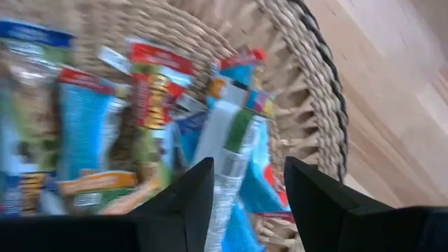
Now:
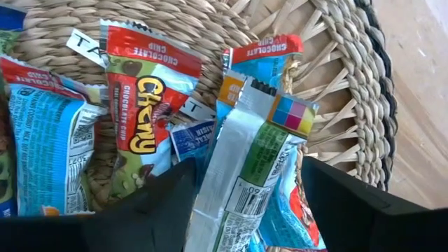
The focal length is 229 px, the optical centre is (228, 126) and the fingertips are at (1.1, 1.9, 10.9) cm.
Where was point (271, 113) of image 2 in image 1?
[245, 102]
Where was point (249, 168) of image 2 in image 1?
[230, 140]
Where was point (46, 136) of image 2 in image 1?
[86, 119]
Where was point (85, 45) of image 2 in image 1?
[112, 57]
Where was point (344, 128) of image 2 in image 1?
[305, 119]
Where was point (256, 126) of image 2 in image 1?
[234, 110]
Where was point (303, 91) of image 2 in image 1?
[273, 91]
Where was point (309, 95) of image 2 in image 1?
[277, 93]
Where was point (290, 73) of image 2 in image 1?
[256, 75]
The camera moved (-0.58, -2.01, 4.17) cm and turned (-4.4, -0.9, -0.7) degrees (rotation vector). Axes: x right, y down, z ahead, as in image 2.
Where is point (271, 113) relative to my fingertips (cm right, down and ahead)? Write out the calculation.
In image 1: (245, 102)
Lens distortion: small
Corrected for the turn = (245, 102) rotated by (4.4, 0.9, 0.7) degrees = (249, 84)
Parallax in y = 84 - 113 = -29 px
Pixels from centre = 84 - 126 = -42 px
Depth = (focal length * move down - pixels from centre * move ahead) / parallax = (229 * (-2.01) - (-42) * 4.17) / (-29) = (-460.29 - (-175.14)) / (-29) = -285.15 / (-29) = 9.8 cm
Right of the camera = (x - centre x) * depth / focal length = (271 - 228) * 9.8 / 229 = 1.8 cm
Down from the camera = (y - centre y) * depth / focal length = (113 - 126) * 9.8 / 229 = -0.6 cm
Offset = (right, down, depth) - fingertips = (1.8, -0.6, 9.8) - (1.1, 1.9, 10.9) = (0.7, -2.5, -1.1) cm
Would closing now pinch that exact spot? no
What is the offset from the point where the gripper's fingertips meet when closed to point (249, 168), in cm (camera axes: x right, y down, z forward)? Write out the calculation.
In image 1: (230, 140)
Lens distortion: small
Corrected for the turn = (230, 140) rotated by (4.4, 0.9, 0.7) degrees = (234, 122)
Parallax in y = 122 - 168 = -46 px
Pixels from centre = 122 - 126 = -4 px
Depth = (focal length * move down - pixels from centre * move ahead) / parallax = (229 * (-2.01) - (-4) * 4.17) / (-46) = (-460.29 - (-16.68)) / (-46) = -443.61 / (-46) = 9.6 cm
Right of the camera = (x - centre x) * depth / focal length = (249 - 228) * 9.6 / 229 = 0.9 cm
Down from the camera = (y - centre y) * depth / focal length = (168 - 126) * 9.6 / 229 = 1.8 cm
Offset = (right, down, depth) - fingertips = (0.9, 1.8, 9.6) - (1.1, 1.9, 10.9) = (-0.2, -0.1, -1.3) cm
Would closing now pinch that exact spot? yes
